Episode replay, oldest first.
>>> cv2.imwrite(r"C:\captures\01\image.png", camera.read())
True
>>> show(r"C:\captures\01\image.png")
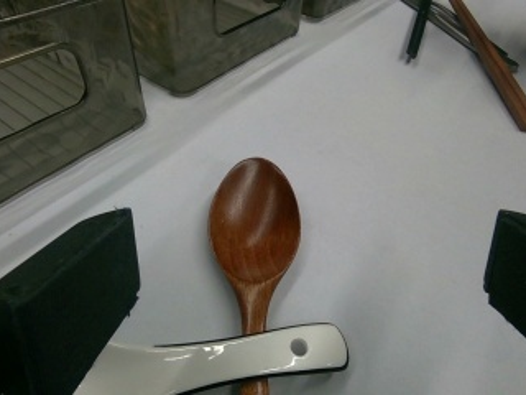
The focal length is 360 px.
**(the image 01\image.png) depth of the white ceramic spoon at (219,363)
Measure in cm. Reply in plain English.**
Depth: 11.9 centimetres.

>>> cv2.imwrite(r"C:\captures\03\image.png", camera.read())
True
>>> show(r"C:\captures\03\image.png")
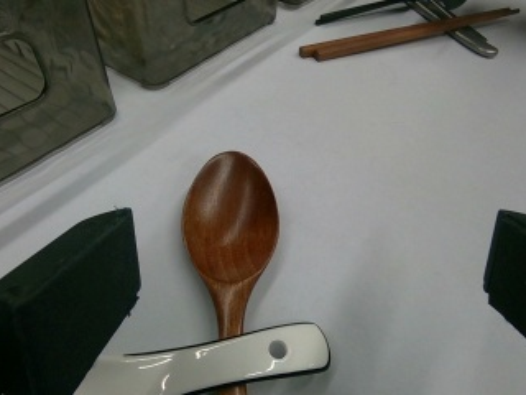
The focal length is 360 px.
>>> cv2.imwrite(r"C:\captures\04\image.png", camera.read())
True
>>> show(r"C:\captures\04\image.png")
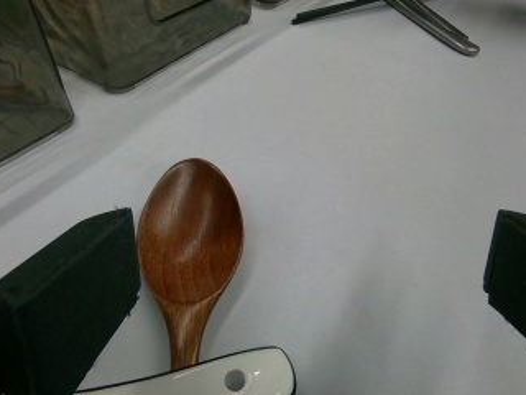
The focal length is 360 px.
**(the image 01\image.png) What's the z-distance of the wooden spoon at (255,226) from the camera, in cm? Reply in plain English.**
I'd say 16.4 centimetres.

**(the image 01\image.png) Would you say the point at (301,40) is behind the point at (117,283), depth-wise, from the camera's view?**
yep

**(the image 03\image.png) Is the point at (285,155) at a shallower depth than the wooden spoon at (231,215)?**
nope

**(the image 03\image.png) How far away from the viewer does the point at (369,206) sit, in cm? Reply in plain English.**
It's 18.5 centimetres away.

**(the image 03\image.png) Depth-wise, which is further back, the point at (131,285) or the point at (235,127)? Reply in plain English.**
The point at (235,127) is further away.

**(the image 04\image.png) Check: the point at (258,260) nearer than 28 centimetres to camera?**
yep

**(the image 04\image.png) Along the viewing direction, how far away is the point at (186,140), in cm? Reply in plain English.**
About 20.0 centimetres from the camera.

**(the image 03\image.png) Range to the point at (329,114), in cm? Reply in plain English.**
Depth: 23.3 centimetres.

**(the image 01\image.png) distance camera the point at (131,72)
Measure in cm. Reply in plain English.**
19.6 centimetres from the camera.

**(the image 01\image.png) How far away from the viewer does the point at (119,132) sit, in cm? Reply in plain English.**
Approximately 21.1 centimetres.

